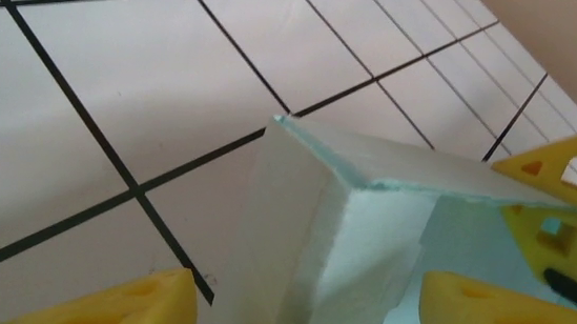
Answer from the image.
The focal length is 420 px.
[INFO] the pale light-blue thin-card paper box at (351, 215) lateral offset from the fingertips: right: 0.8 centimeters
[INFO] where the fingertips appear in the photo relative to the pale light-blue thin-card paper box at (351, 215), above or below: below
